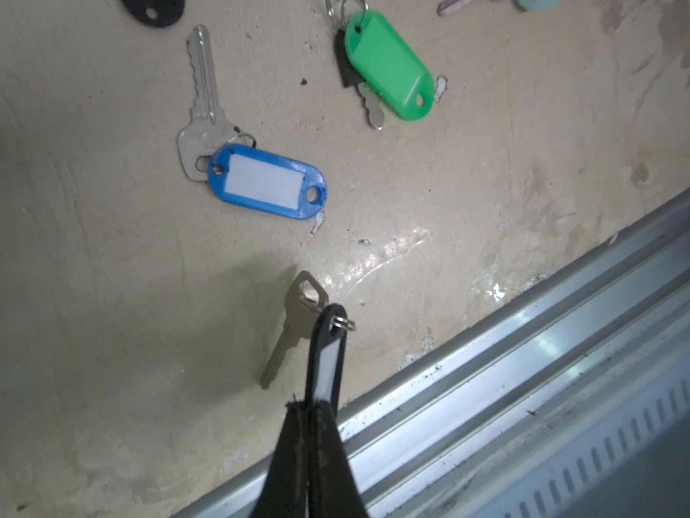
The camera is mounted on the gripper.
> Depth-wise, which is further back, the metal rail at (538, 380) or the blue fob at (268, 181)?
the metal rail
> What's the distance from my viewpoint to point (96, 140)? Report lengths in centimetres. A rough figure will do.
9 cm
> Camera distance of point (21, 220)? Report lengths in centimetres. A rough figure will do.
9 cm
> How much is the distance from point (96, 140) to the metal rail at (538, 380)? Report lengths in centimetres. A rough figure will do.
24 cm
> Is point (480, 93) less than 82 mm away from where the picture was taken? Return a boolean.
false
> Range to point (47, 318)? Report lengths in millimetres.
94 mm
